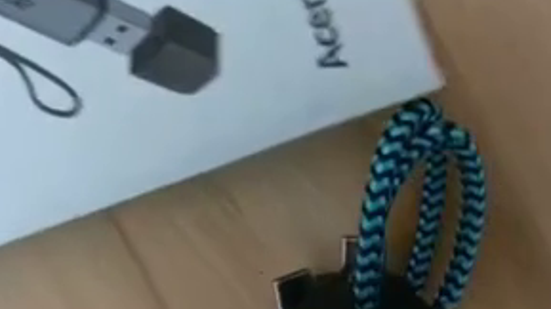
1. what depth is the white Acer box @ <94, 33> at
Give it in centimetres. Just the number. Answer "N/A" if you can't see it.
9.0
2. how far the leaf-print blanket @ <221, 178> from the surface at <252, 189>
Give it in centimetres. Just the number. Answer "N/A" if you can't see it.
N/A
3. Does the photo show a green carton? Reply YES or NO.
NO.
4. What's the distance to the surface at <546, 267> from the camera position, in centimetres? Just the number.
9.2
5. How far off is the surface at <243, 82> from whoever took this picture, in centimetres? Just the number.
8.6
